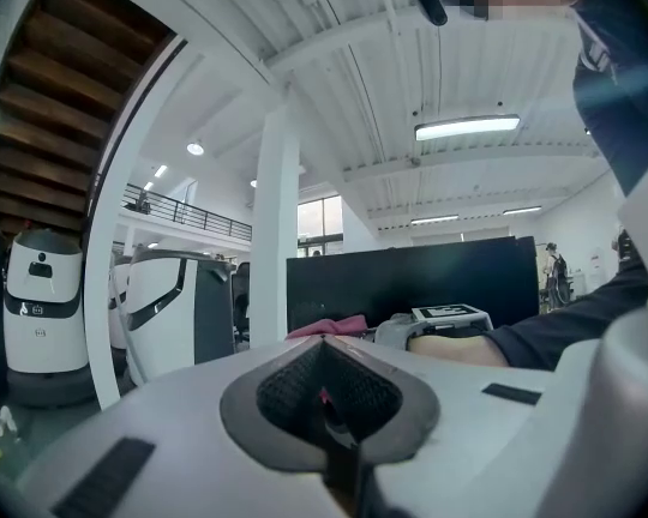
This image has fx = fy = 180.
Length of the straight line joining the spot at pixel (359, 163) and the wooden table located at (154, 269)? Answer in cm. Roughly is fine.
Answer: I can't tell, because I don't see any wooden table.
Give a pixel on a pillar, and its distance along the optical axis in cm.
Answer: (273, 233), 111 cm
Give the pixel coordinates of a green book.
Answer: This photo doesn't show any green book.
